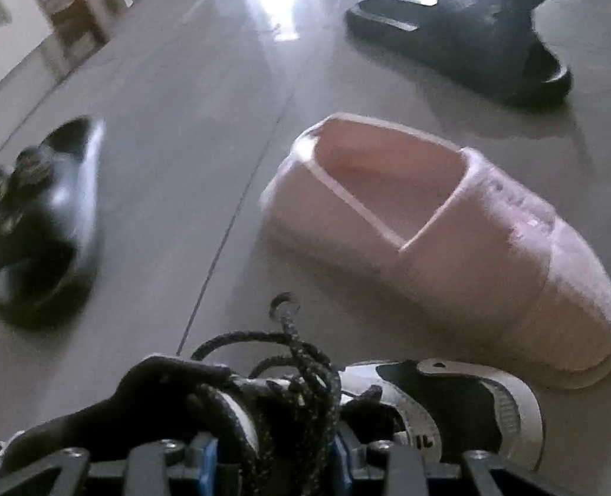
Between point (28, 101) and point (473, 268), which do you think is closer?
point (473, 268)

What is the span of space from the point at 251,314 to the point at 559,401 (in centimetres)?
17.9

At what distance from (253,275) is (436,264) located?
0.12 meters

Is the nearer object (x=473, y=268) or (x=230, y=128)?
(x=473, y=268)

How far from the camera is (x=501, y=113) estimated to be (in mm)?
333

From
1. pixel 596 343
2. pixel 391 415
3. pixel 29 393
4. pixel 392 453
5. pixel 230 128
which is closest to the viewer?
pixel 392 453

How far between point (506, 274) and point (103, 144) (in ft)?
1.31

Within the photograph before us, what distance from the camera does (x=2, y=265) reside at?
0.28m

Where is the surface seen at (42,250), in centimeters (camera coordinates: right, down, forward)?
(-18.8, -0.5, 27.8)

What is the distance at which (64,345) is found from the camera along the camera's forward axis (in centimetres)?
26.7

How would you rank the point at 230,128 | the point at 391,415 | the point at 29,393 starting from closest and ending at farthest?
1. the point at 391,415
2. the point at 29,393
3. the point at 230,128

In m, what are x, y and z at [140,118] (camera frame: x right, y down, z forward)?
(-0.171, -0.144, 0.433)

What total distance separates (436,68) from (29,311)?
401 millimetres

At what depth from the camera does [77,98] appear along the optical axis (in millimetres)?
527

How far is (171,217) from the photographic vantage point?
0.32 meters

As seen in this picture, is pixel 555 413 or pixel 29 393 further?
pixel 29 393

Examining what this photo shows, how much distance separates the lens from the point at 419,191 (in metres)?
0.27

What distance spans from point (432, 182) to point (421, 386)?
0.15 meters

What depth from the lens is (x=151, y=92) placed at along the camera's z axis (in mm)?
467

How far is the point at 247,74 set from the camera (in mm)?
439

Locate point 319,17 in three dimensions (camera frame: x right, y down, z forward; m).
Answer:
(0.021, -0.294, 0.504)

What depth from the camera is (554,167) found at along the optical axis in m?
0.29
